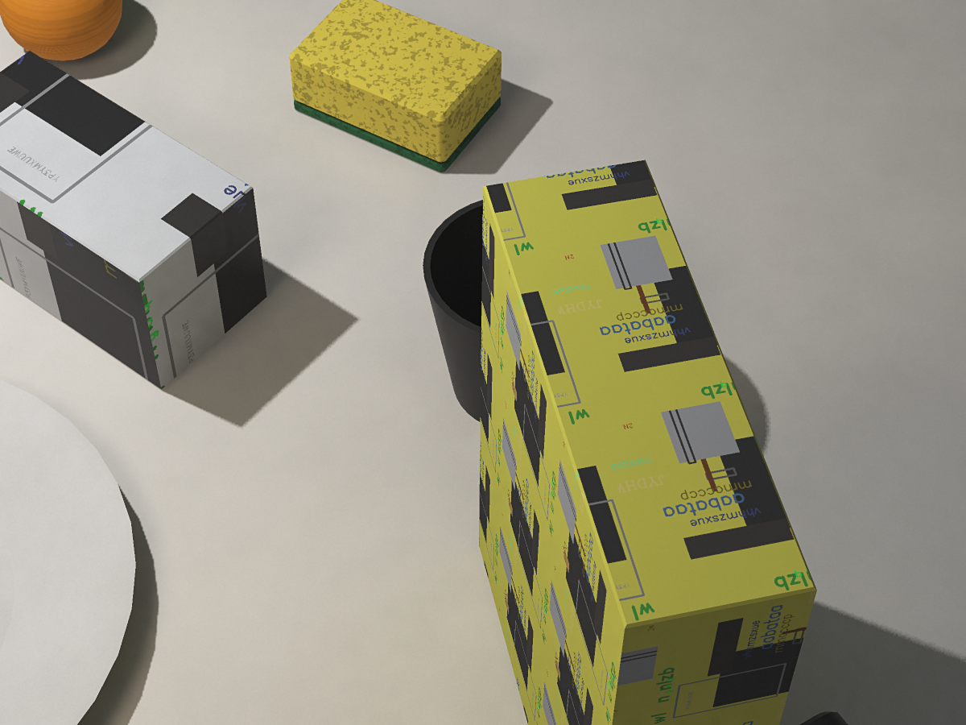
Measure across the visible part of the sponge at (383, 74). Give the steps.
True size ≈ 9.8 cm
Opposite edges: (303, 40), (488, 119)
Apparent size = sqrt((488 - 303)^2 + (119 - 40)^2) = 201 px
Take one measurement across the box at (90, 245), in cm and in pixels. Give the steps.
True size ≈ 10.0 cm
Opposite edges: (46, 310), (167, 135)
Apparent size = sqrt((167 - 46)^2 + (310 - 135)^2) = 213 px
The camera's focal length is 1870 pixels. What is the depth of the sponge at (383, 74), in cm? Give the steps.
Depth = focal length * true size / apparent size = 1870 * 9.8 / 201 = 91.2 cm
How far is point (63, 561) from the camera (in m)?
0.759
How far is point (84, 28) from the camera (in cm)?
92.7
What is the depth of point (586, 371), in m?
0.562
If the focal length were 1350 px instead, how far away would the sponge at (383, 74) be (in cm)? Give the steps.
Depth = focal length * true size / apparent size = 1350 * 9.8 / 201 = 65.8 cm
